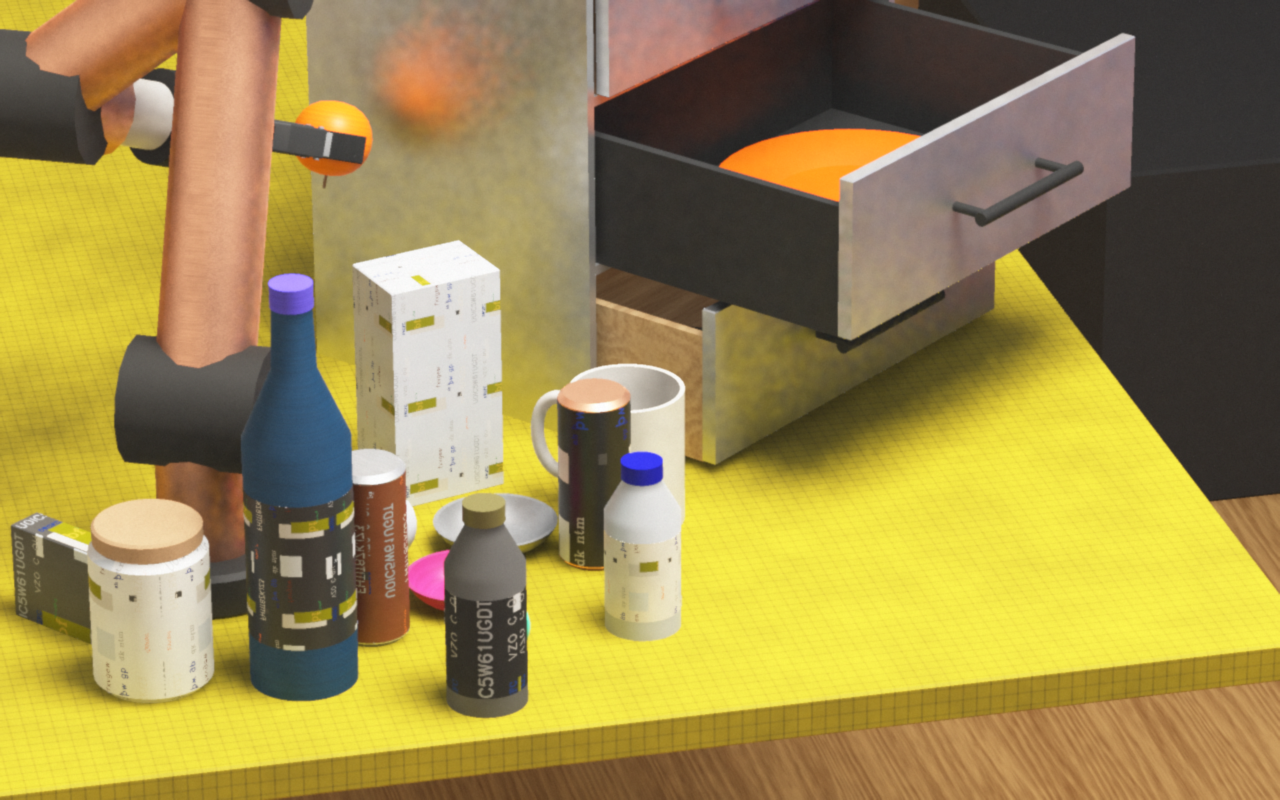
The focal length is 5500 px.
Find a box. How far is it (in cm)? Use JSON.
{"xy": [431, 368], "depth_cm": 407.0}
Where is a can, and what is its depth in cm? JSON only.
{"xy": [589, 464], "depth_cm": 396.9}
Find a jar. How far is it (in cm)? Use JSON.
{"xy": [150, 601], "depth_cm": 378.7}
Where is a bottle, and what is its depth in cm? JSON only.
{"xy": [642, 553], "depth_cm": 387.8}
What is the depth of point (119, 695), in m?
3.824
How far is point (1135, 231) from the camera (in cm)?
582.7
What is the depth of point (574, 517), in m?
3.991
